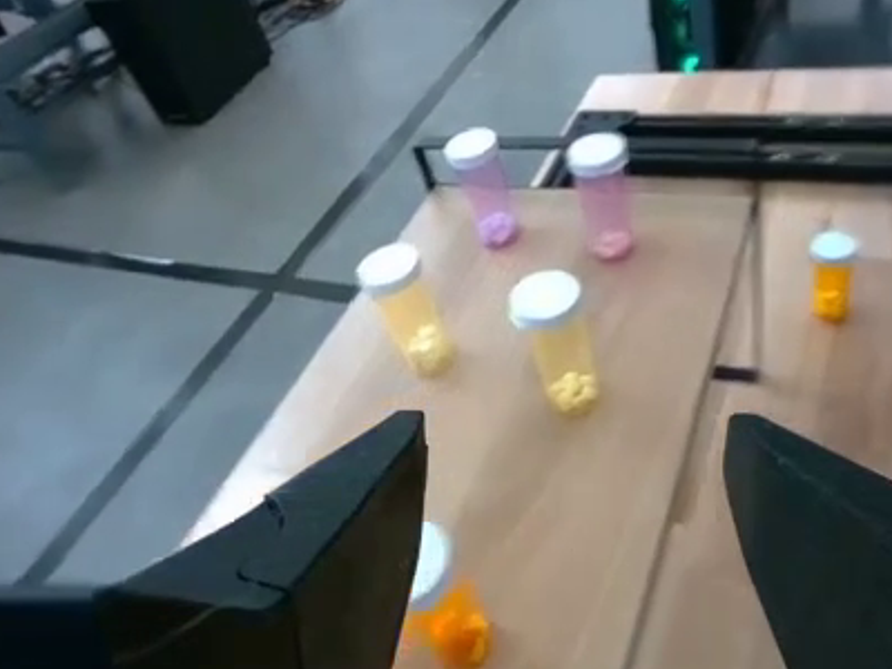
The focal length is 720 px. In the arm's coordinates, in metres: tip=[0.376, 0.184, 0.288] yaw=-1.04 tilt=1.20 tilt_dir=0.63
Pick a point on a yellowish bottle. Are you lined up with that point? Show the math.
Yellowish bottle: pixel (547, 295)
Going straight down, the gripper lands: below the picture
Error right in the picture ≈ -0.022 m
Error up in the picture ≈ 0.138 m
Picture right, in the arm's axes = (cos(yaw), sin(yaw)) = (cos(-1.04), sin(-1.04)) = (0.506, -0.862)
Picture up, in the arm's axes = (-sin(yaw), cos(yaw)) = (0.862, 0.506)
Move = error right × picture right + error up × picture up = -0.022 × (0.506, -0.862) + 0.138 × (0.862, 0.506) = (0.108, 0.089) m
Target = tip + move = (0.376, 0.184) + (0.108, 0.089) = (0.484, 0.273) m
Length of the move = √(0.108² + 0.089²) = 0.140 m
Lined up (within 0.02 m)? 0.140 ≥ 0.02, so no
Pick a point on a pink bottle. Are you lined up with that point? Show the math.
Pink bottle: pixel (471, 150)
Going straight down, the gripper lands: below the picture
Error right in the picture ≈ -0.057 m
Error up in the picture ≈ 0.258 m
Picture right, in the arm's axes = (cos(yaw), sin(yaw)) = (cos(-1.04), sin(-1.04)) = (0.506, -0.862)
Picture up, in the arm's axes = (-sin(yaw), cos(yaw)) = (0.862, 0.506)
Move = error right × picture right + error up × picture up = -0.057 × (0.506, -0.862) + 0.258 × (0.862, 0.506) = (0.194, 0.180) m
Target = tip + move = (0.376, 0.184) + (0.194, 0.180) = (0.570, 0.364) m
Length of the move = √(0.194² + 0.180²) = 0.265 m
Lined up (within 0.02 m)? 0.265 ≥ 0.02, so no
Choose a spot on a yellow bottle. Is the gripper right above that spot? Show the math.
Yellow bottle: pixel (835, 246)
Going straight down, the gripper lands: below the picture
Error right in the picture ≈ 0.136 m
Error up in the picture ≈ 0.299 m
Picture right, in the arm's axes = (cos(yaw), sin(yaw)) = (cos(-1.04), sin(-1.04)) = (0.506, -0.862)
Picture up, in the arm's axes = (-sin(yaw), cos(yaw)) = (0.862, 0.506)
Move = error right × picture right + error up × picture up = 0.136 × (0.506, -0.862) + 0.299 × (0.862, 0.506) = (0.327, 0.034) m
Target = tip + move = (0.376, 0.184) + (0.327, 0.034) = (0.703, 0.218) m
Length of the move = √(0.327² + 0.034²) = 0.329 m
Lined up (within 0.02 m)? 0.329 ≥ 0.02, so no
